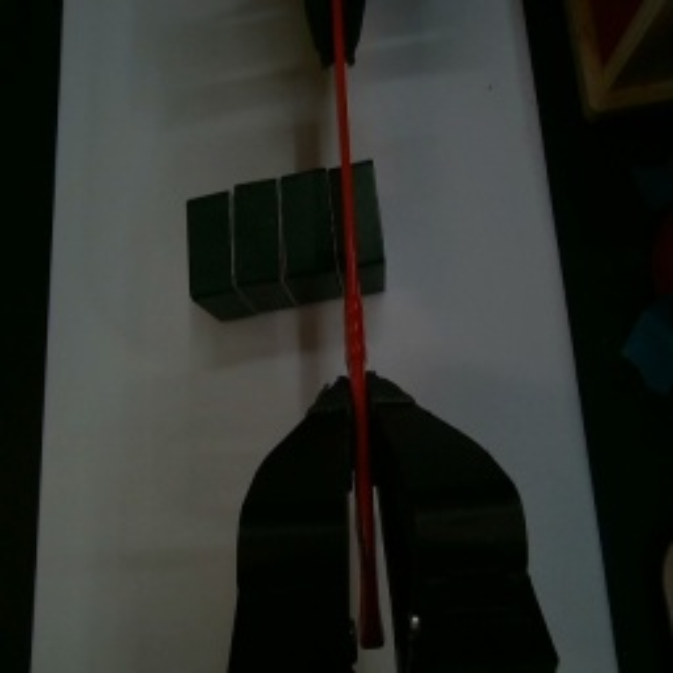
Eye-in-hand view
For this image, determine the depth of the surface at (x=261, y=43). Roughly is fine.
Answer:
26 centimetres.
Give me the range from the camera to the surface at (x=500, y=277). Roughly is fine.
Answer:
22 centimetres.
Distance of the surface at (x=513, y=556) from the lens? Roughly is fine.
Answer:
7 centimetres.
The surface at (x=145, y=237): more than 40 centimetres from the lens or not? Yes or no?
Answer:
No.
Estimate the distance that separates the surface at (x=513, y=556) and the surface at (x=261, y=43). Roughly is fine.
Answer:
26 centimetres.
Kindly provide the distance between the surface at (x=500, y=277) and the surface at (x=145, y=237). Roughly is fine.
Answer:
20 centimetres.
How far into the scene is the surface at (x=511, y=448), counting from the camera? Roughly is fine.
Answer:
20 centimetres.
